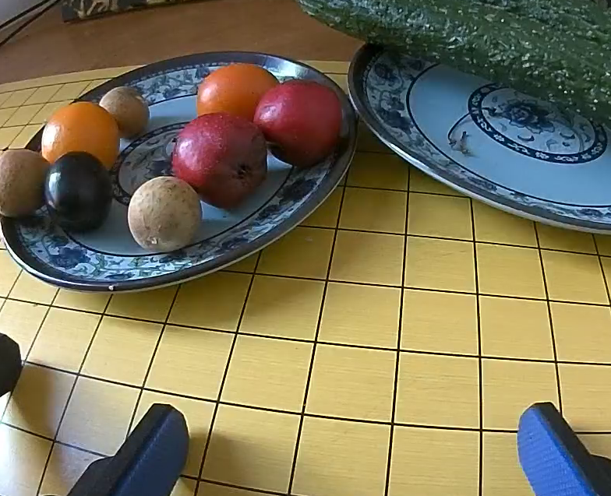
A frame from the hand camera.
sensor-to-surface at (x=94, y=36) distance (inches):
13.0
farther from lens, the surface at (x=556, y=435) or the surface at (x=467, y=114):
surface at (x=467, y=114)
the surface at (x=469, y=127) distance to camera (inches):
7.6
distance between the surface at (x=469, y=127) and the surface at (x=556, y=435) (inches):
5.6
